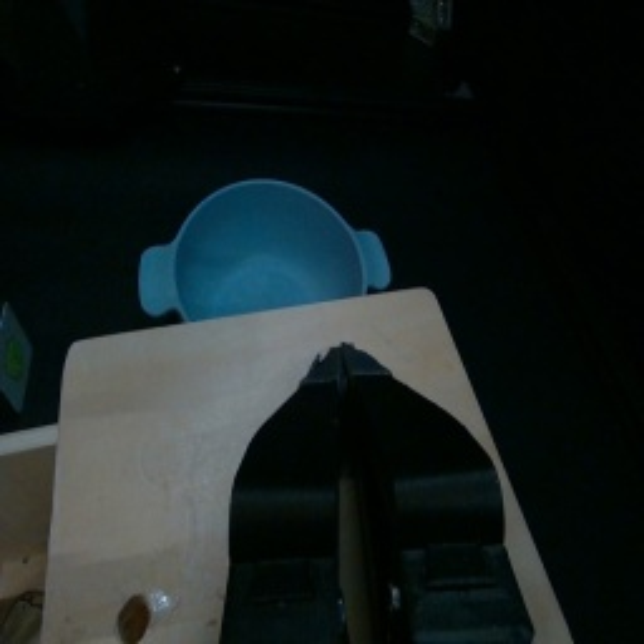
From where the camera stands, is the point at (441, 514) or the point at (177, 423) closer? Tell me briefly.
The point at (441, 514) is nearer the lens.
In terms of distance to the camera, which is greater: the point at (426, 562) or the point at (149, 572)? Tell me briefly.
The more distant is the point at (149, 572).
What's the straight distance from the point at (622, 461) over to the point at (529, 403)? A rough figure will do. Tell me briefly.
Roughly 0.07 meters in a straight line.
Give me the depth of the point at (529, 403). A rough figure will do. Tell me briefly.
I'd say 0.30 meters.
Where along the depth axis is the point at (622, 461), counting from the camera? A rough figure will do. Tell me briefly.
The camera is 0.29 meters from the point at (622, 461).
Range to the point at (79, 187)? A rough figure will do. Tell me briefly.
Approximately 0.32 meters.
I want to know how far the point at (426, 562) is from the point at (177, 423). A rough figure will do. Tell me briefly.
That's roughly 0.09 meters.
